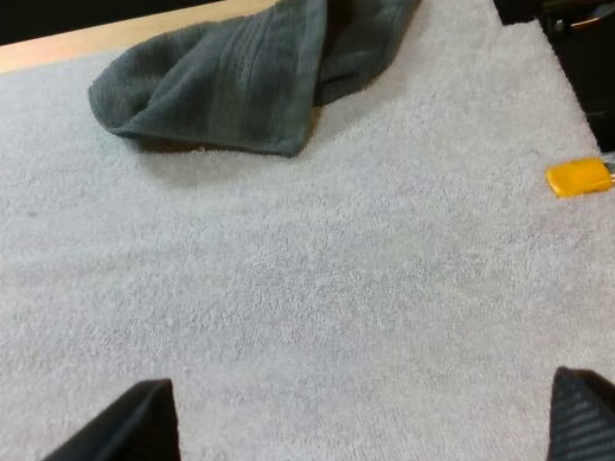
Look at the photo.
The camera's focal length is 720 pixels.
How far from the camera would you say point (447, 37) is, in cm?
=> ~59.9 cm
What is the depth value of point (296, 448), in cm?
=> ~35.9 cm
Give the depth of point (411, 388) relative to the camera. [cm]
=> ~37.2 cm
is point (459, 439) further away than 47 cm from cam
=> no
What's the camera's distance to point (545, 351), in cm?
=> ~37.3 cm
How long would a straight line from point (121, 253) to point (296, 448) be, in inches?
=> ~7.9 in
